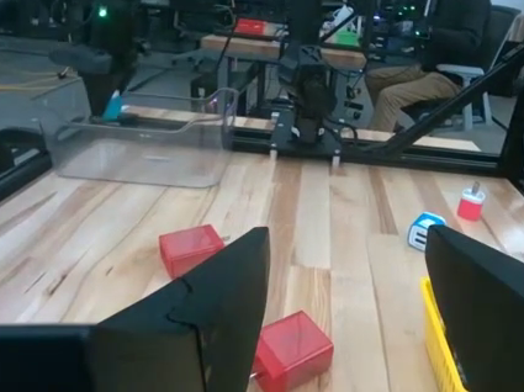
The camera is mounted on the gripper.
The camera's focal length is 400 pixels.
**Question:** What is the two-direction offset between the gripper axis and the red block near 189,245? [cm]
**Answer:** left by 14.0 cm, then down by 15.0 cm

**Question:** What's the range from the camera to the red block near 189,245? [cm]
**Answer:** 40.3 cm

